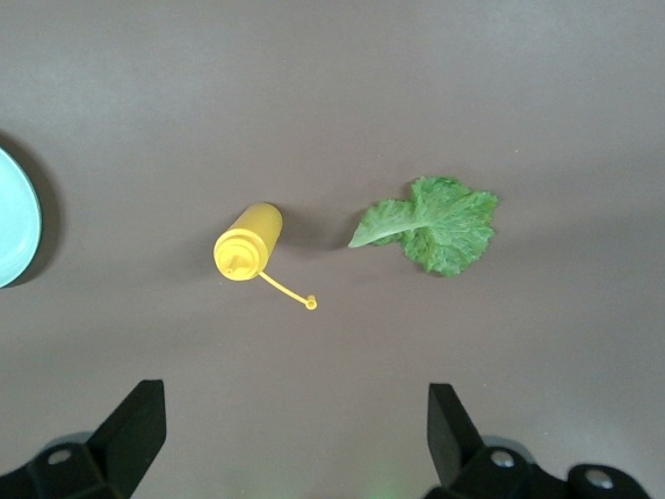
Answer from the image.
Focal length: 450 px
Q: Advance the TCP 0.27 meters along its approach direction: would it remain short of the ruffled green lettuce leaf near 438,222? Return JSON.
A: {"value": true}
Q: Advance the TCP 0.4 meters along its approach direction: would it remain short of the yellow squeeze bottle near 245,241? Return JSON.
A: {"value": false}
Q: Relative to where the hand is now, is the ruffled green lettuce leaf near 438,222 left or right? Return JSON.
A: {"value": "right"}
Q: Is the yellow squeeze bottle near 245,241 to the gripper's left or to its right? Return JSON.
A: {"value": "left"}
